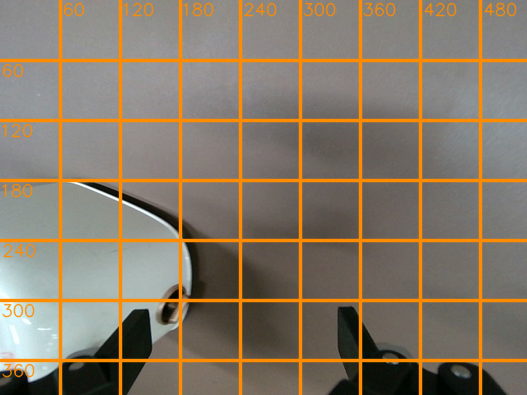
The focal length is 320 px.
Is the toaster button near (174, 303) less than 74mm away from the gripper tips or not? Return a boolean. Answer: false
